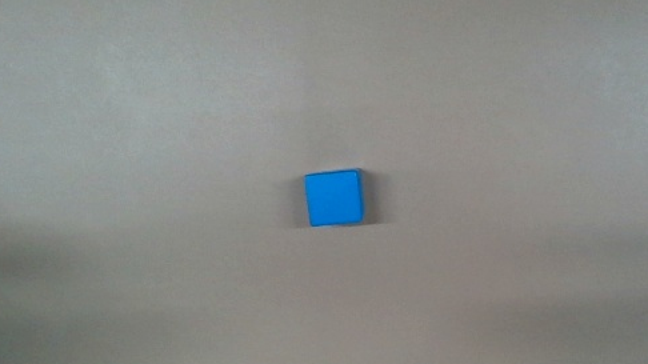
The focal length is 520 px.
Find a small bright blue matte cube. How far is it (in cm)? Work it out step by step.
Position in the image: (335, 194)
Edge pixels: (307, 200), (363, 196)
Apparent size = sqrt((363 - 307)^2 + (200 - 196)^2) = 56 px
Physical size: about 5.2 cm
Distance from the camera = focal length * physical size / apparent size = 520 * 5.2 / 56 = 48.3 cm
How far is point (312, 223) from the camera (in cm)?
48.6
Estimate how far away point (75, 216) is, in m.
0.537
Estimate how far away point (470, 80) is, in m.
0.505
